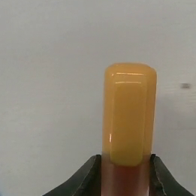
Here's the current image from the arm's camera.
need width of the yellow cap @ (130, 119)
2.3 cm.
Give me the range from the camera to the yellow cap @ (130, 119).
13.0 cm.
Let me know the length of the yellow cap @ (130, 119).
4.6 cm.
